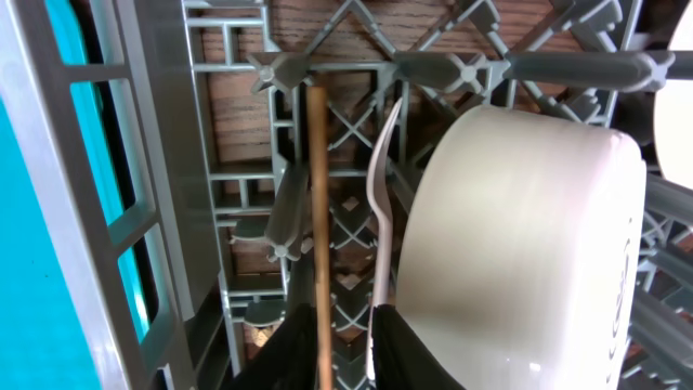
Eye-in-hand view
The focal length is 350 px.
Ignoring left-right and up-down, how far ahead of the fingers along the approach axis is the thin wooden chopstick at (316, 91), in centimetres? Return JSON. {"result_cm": 9}
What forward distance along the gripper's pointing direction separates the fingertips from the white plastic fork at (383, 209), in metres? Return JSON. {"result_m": 0.08}
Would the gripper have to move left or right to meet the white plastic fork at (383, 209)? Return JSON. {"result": "right"}
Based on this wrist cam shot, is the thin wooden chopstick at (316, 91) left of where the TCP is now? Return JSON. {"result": true}
